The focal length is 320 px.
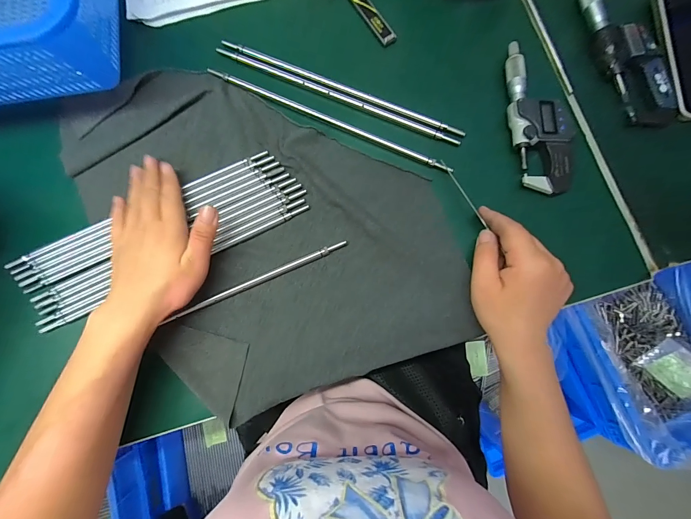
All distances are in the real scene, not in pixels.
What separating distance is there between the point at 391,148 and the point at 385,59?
0.112 meters

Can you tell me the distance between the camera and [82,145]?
338 millimetres

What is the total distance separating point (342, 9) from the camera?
350mm

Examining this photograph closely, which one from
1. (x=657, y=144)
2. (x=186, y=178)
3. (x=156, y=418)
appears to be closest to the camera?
(x=156, y=418)

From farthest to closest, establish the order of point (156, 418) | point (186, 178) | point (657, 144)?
point (657, 144)
point (186, 178)
point (156, 418)

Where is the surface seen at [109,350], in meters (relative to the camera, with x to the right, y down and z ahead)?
(-0.179, 0.069, 0.242)

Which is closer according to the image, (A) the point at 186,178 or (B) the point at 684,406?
(A) the point at 186,178

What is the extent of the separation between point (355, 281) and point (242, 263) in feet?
0.376

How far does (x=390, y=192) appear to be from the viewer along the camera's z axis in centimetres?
31.7

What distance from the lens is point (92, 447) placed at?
0.239 meters

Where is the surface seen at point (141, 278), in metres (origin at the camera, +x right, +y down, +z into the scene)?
(-0.170, 0.016, 0.264)

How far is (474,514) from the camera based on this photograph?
194mm

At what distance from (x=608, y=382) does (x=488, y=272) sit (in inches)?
26.40

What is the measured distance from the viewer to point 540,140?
304 millimetres

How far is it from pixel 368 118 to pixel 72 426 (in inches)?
14.22

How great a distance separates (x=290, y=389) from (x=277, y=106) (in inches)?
11.35

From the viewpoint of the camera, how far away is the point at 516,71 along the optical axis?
316mm

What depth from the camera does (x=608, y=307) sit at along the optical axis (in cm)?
79.3

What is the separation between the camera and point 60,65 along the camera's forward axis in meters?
0.299

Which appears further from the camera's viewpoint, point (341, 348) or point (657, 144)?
point (657, 144)

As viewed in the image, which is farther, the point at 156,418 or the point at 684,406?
the point at 684,406

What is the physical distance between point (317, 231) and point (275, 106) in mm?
144

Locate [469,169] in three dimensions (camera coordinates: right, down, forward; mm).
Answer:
(126, -91, 322)
